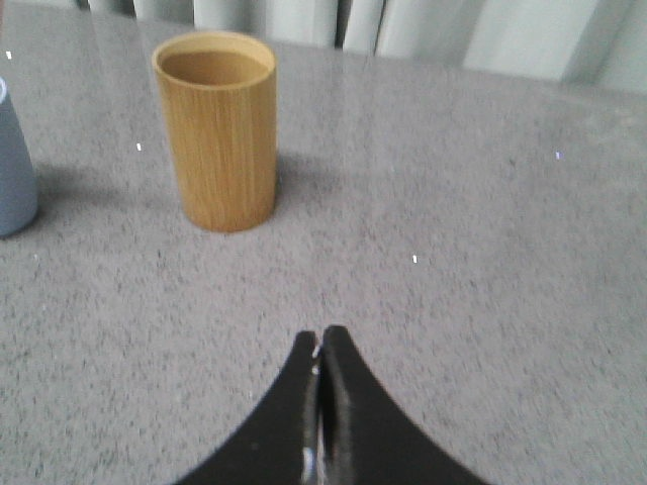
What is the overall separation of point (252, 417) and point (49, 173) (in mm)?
433

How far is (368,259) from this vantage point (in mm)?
395

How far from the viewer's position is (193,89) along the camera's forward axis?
308mm

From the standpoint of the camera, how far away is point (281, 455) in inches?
2.65

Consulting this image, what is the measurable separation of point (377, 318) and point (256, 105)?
0.17m

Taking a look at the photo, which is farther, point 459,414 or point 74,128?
point 74,128

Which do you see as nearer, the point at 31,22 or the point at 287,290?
the point at 287,290

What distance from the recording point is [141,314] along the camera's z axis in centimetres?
34.2

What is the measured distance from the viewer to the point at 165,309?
13.64 inches

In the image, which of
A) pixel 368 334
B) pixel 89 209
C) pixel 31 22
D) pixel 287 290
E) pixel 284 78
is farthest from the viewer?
pixel 31 22

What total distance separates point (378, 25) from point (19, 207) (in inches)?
18.21

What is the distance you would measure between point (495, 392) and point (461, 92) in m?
0.39

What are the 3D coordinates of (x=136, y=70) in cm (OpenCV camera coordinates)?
(-21.0, -18.5, 57.6)

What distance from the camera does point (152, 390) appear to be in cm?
30.5

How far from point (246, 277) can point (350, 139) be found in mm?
209

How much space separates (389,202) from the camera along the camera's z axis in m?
0.45

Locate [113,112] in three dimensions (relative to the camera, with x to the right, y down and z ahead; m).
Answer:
(-0.211, -0.121, 0.512)

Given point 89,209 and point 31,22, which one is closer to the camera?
point 89,209

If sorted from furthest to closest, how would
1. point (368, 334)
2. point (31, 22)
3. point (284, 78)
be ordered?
point (31, 22), point (284, 78), point (368, 334)

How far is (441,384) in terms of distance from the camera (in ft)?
1.05

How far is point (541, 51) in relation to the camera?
2.048ft

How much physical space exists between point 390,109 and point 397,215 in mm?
174

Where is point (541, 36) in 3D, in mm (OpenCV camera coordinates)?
(271, -237, 614)
